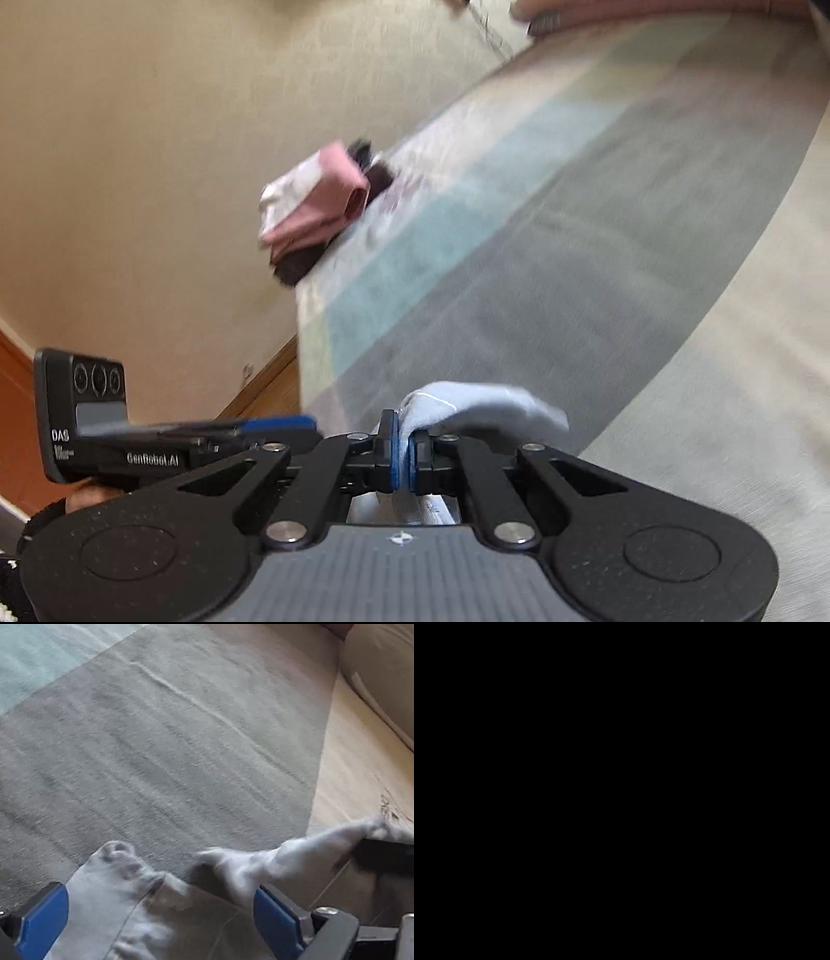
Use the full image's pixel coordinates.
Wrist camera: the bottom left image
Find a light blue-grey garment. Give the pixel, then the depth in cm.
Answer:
(161, 945), 21.3 cm

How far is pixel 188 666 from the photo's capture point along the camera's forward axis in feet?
1.353

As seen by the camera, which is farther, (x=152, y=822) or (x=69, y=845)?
(x=152, y=822)

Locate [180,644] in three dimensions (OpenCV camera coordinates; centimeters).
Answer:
(-2.7, -16.3, 43.7)

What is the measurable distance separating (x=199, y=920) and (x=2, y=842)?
0.401ft

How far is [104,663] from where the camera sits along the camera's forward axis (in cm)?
34.6

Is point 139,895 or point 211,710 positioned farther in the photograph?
point 211,710

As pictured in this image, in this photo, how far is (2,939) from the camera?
0.080m

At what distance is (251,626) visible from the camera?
587 millimetres

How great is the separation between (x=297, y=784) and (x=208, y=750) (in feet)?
0.311

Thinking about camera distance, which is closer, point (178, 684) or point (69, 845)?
point (69, 845)

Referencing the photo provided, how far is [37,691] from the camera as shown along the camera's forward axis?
11.28 inches

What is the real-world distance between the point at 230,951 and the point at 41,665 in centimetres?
25.9

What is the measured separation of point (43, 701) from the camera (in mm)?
283

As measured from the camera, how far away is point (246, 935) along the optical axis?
0.245m

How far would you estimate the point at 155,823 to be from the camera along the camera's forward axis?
267mm

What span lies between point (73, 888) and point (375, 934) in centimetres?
16.1

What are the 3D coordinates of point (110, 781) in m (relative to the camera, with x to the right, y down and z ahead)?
(-0.065, -0.007, 0.270)

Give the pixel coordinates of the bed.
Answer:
(35, 653)
